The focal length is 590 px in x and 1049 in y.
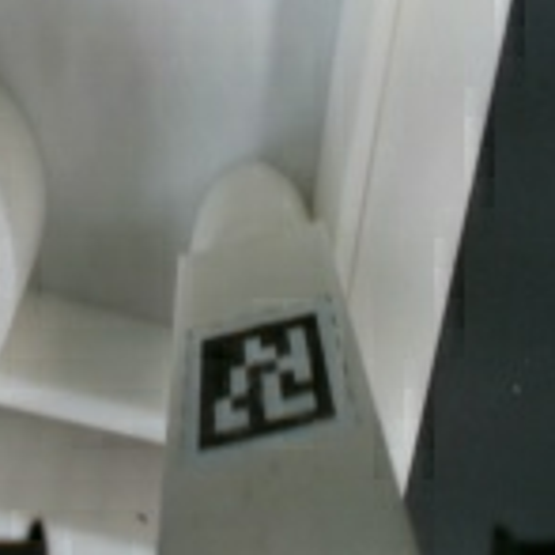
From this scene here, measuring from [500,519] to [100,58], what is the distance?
0.136m

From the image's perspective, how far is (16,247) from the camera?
12.2cm

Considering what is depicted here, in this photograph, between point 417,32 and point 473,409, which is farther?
point 473,409

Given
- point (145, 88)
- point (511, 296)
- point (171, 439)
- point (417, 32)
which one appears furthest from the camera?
point (511, 296)

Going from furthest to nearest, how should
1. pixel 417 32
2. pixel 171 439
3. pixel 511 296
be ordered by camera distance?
pixel 511 296 > pixel 417 32 > pixel 171 439

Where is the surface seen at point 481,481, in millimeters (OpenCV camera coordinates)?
(59, 33, 180)

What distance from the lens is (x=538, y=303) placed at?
169 millimetres

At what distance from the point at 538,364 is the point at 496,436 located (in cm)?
1.6

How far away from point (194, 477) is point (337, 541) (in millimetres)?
22

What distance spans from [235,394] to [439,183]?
5.6cm

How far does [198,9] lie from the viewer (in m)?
0.138

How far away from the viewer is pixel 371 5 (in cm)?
11.9

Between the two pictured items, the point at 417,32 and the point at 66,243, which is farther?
the point at 66,243

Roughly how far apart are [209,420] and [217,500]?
12 millimetres

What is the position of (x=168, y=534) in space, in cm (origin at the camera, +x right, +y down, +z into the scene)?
(-1.4, 1.9, 7.6)

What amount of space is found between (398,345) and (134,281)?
6.6 centimetres

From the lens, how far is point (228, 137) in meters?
0.146

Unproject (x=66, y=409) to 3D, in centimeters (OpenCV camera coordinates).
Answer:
(-4.8, 1.7, 13.1)

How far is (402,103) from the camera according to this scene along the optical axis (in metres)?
0.121

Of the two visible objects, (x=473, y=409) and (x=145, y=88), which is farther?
(x=473, y=409)

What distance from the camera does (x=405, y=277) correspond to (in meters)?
0.130

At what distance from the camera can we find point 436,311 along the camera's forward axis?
5.19 inches

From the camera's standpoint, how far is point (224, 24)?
0.140m
